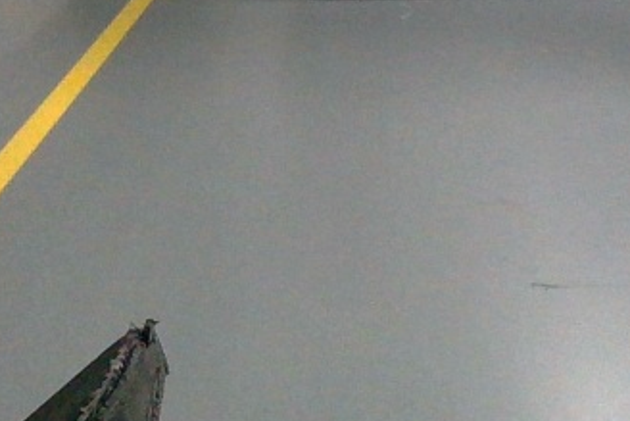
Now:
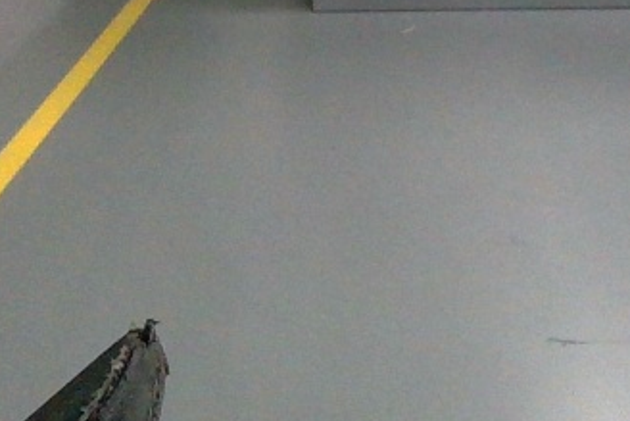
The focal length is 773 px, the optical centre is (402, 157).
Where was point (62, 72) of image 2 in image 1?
[75, 56]
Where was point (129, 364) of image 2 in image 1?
on the gripper
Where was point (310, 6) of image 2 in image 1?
out of view
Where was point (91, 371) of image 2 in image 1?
on the gripper
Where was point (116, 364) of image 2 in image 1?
on the gripper
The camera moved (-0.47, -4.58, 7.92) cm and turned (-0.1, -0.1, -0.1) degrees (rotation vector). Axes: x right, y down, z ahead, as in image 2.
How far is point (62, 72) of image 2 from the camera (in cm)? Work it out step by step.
Same point in image 1: (75, 56)
Lens distortion: small
Corrected for the turn = (75, 56) rotated by (0.1, 0.1, 0.1) degrees = (77, 54)
Shift in y = 54 − 72 = -18 px
Pixels from centre = 54 − 157 = -103 px
Depth = (focal length × move down − pixels from centre × move ahead) ÷ shift = (773 × (-4.58) − (-103) × 7.92) ÷ (-18) = (-3540.34 − (-815.76)) ÷ (-18) = -2724.58 ÷ (-18) = 151.4 cm
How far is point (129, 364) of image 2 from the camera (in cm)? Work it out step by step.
Same point in image 1: it moves with the camera, so can't triangulate
Depth by eye ≈ 8.9 cm
